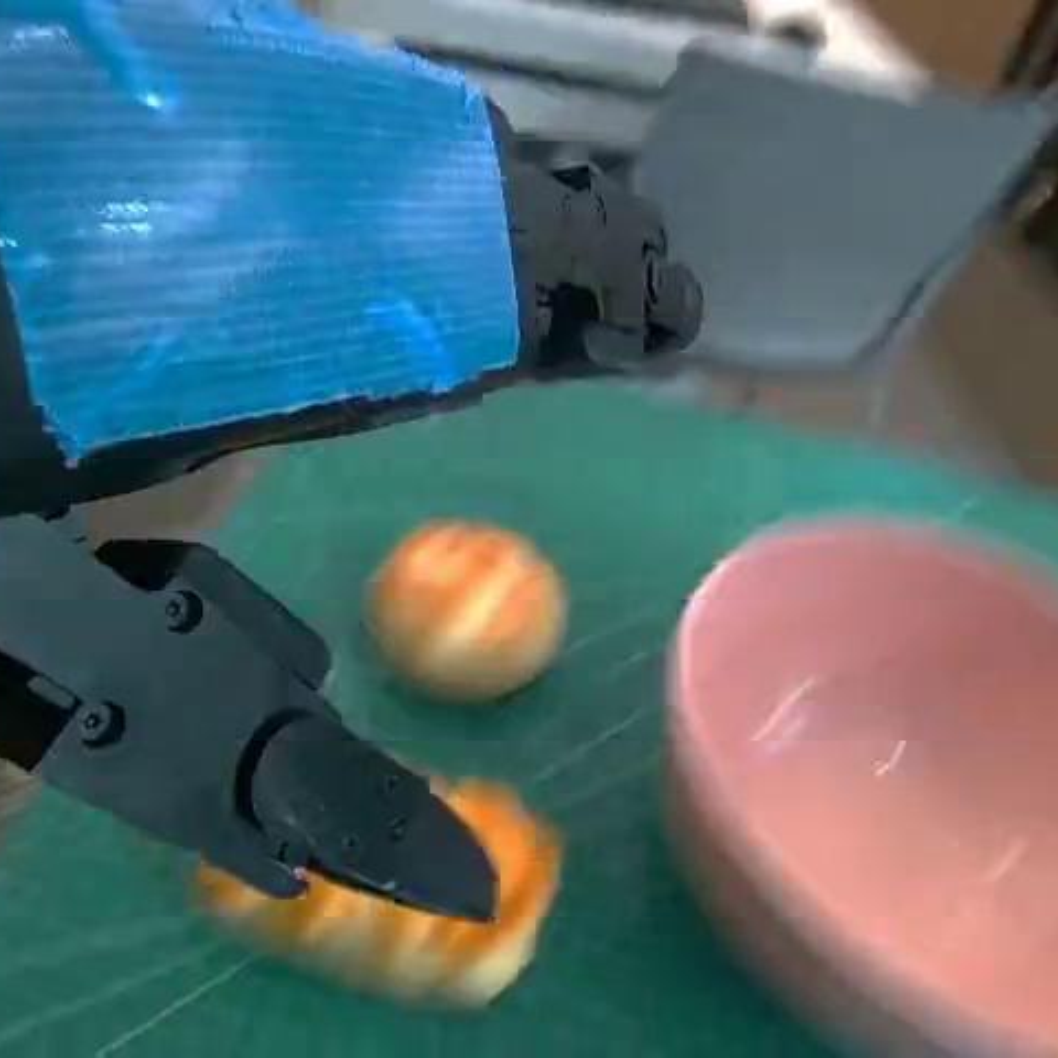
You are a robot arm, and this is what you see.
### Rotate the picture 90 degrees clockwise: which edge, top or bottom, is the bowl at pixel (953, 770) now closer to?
bottom

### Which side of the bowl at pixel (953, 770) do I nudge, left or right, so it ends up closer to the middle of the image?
right

